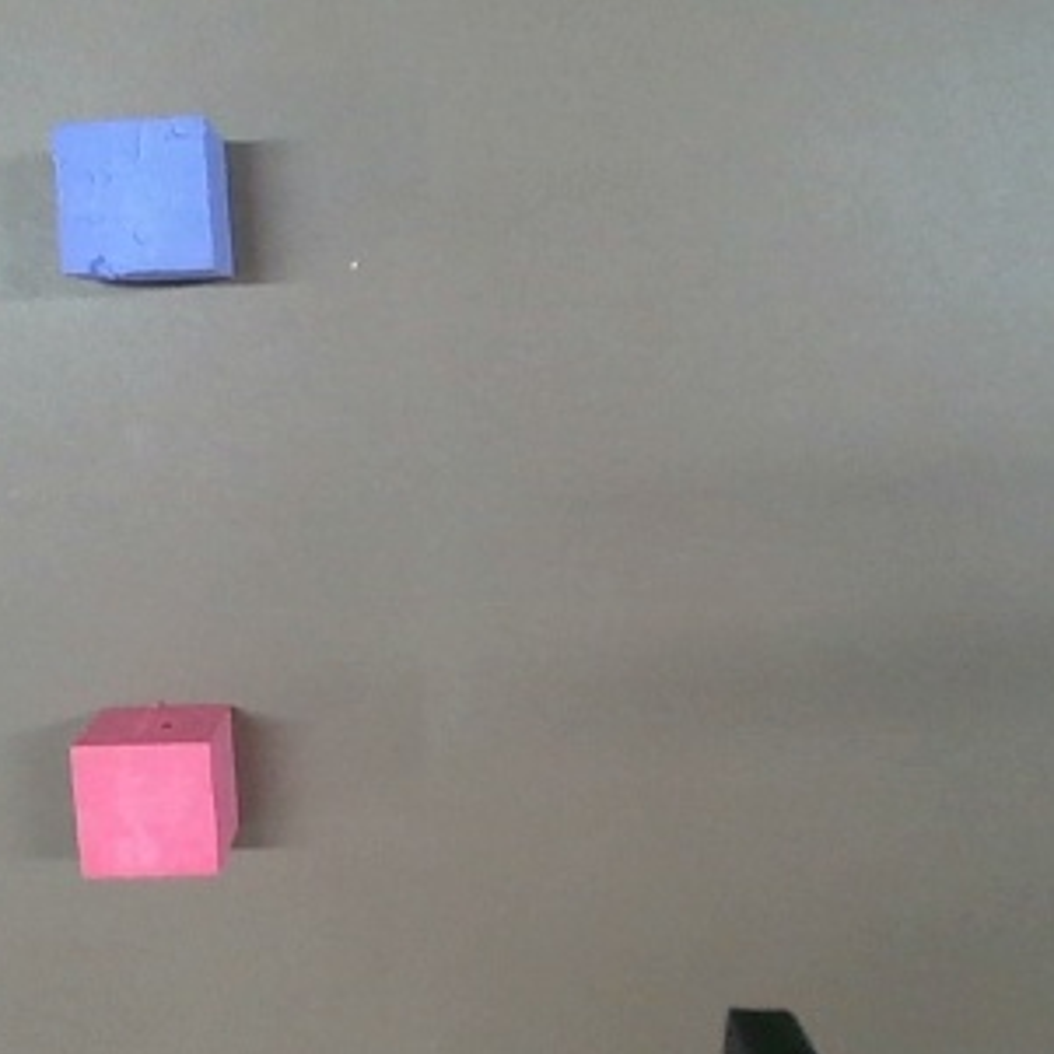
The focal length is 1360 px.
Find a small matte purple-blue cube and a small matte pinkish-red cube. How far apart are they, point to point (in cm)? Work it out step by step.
Small matte purple-blue cube: pixel (138, 180), depth ≈ 53.0 cm
Small matte pinkish-red cube: pixel (155, 768), depth ≈ 57.1 cm
Gap in the image plane ≈ 23.6 cm
Depth gap = 57.1 − 53.0 = 4.1 cm
Total distance = √(gap in the image plane² + depth gap²) = √(23.6² + 4.1²) = 24.0 cm
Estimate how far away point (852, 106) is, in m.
0.582
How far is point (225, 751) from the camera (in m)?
0.602
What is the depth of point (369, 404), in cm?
60.4
